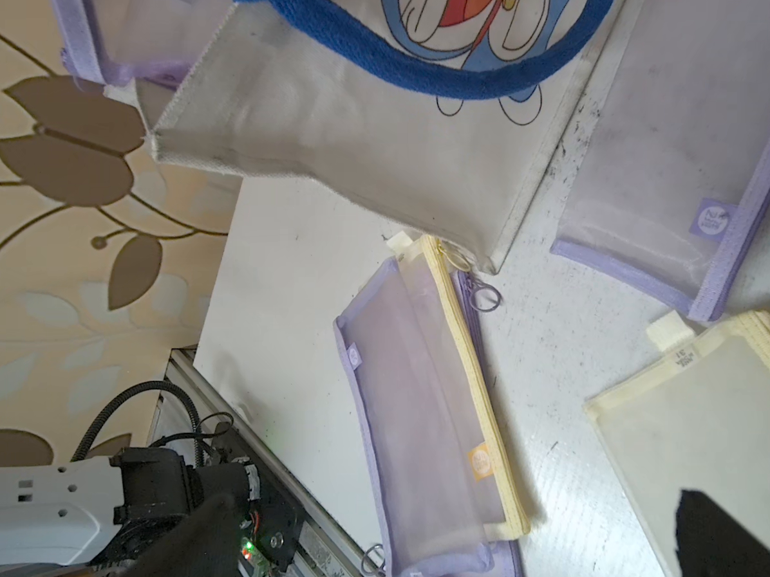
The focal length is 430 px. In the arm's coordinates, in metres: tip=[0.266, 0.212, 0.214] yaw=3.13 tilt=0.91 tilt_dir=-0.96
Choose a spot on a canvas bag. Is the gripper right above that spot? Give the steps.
Canvas bag: pixel (328, 118)
Spot straight below the gripper: (661, 439)
Offset right in the picture ≈ -0.104 m
Offset up in the picture ≈ 0.149 m
Picture right, in the arm's axes = (cos(yaw), sin(yaw)) = (cos(3.13), sin(3.13)) = (-1.000, 0.012)
Picture up, in the arm's axes = (-sin(yaw), cos(yaw)) = (-0.012, -1.000)
Move = offset right × picture right + offset up × picture up = -0.104 × (-1.000, 0.012) + 0.149 × (-0.012, -1.000) = (0.102, -0.150) m
Target = tip + move = (0.266, 0.212) + (0.102, -0.150) = (0.368, 0.062) m
Length of the move = √(0.102² + (-0.150)²) = 0.181 m
Lined up (within 0.02 m)? 0.181 ≥ 0.02, so no
